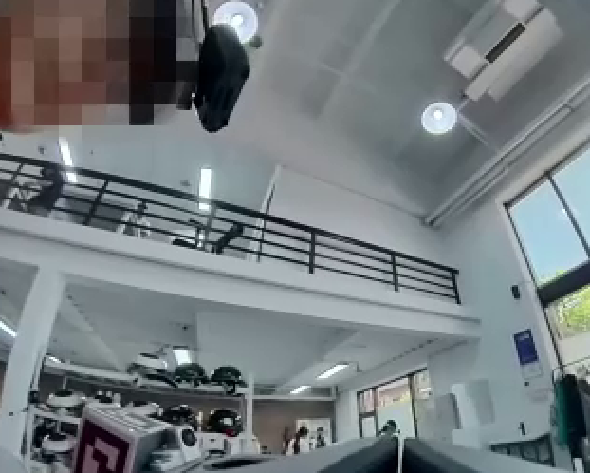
- the spot at [587, 369] z distance from camera (m): 1.63
- the spot at [414, 390] depth (from camera) (m): 4.25
- range to the spot at [175, 361] (m): 3.48
- true distance the spot at [175, 361] to the spot at [553, 126] (m): 5.65
- camera range to the spot at [520, 113] (m): 3.21
- lens-to-spot at [553, 126] distance (m): 2.63
- the spot at [492, 377] camera distance (m): 2.68
